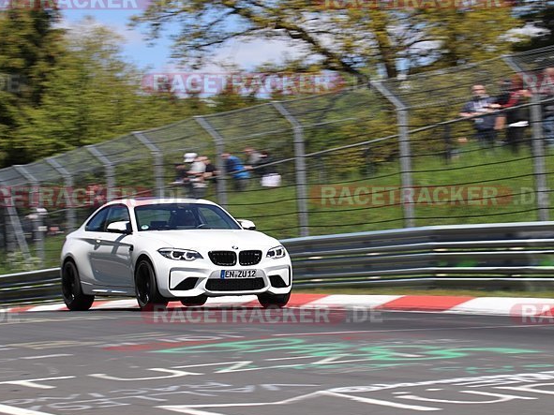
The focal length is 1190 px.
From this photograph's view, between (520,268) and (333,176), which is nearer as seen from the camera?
(520,268)

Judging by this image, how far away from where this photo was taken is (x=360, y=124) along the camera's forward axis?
55.2ft

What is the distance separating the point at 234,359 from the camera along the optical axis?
9.15 meters

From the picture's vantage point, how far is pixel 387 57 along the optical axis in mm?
30708

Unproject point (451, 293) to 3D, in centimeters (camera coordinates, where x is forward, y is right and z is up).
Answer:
(1541, 225, -112)

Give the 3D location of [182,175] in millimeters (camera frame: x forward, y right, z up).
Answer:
(19581, -1559, 525)

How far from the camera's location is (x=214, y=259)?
45.1ft

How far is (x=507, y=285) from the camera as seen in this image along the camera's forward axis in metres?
14.9

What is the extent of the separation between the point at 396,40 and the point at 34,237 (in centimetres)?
1141

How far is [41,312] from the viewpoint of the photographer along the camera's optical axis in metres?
16.7

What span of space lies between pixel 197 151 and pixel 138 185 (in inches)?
76.8

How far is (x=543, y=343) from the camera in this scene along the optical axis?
389 inches

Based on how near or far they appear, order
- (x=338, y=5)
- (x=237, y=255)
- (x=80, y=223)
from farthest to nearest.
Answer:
(x=338, y=5) → (x=80, y=223) → (x=237, y=255)

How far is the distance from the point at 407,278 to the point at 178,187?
5.21 metres

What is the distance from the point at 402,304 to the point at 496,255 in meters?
1.44

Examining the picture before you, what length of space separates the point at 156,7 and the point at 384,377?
2543 centimetres

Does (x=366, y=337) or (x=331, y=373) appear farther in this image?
(x=366, y=337)

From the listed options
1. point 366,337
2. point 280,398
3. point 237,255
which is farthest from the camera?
point 237,255

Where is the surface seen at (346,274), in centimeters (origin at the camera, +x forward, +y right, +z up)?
(1683, 98, -95)

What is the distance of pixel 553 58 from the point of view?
47.7 feet

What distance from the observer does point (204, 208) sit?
15349 mm

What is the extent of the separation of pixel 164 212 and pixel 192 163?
4275 mm

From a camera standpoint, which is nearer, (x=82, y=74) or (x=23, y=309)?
(x=23, y=309)
